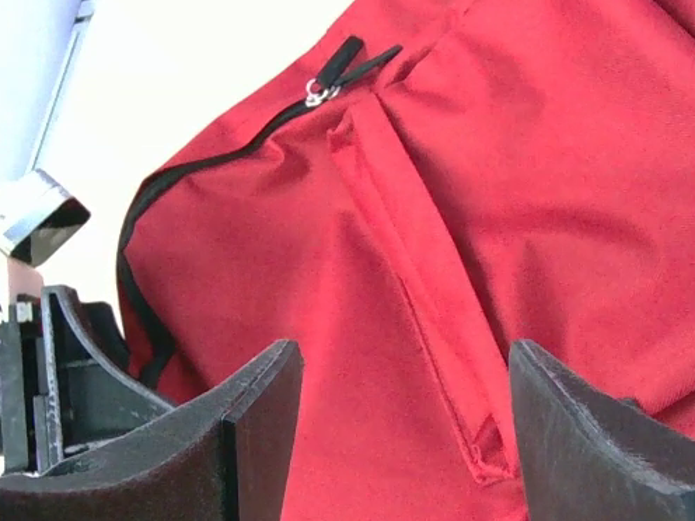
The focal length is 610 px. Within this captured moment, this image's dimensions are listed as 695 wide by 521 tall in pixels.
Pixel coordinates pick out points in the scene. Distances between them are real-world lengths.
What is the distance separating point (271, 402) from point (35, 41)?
773mm

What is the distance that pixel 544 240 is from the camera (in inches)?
11.04

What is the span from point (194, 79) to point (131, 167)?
98 mm

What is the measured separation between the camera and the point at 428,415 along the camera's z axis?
0.929 feet

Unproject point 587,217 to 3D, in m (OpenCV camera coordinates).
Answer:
(0.109, -0.020, 0.268)

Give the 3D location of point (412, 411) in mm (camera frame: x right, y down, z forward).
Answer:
(32, 73, 290)

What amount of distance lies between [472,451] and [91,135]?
1.706ft

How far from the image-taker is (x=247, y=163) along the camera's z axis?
1.326ft

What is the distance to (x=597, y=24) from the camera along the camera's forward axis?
0.918 ft

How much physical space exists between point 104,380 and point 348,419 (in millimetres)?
117

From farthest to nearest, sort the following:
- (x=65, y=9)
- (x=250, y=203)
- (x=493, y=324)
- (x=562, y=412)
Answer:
1. (x=65, y=9)
2. (x=250, y=203)
3. (x=493, y=324)
4. (x=562, y=412)

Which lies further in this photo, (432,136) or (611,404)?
(432,136)

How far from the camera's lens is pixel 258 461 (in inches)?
4.27

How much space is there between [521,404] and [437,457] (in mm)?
148

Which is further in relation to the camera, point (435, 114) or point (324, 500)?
point (435, 114)

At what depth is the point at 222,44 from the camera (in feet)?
1.758

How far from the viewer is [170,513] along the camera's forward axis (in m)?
0.070

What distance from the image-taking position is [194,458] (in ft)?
0.261

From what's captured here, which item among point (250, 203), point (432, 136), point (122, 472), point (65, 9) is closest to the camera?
point (122, 472)

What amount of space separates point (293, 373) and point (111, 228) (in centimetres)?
46.7

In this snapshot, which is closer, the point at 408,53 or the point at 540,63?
the point at 540,63

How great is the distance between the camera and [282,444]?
128mm

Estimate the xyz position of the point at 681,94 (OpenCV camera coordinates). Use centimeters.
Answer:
(14.3, -7.1, 25.0)
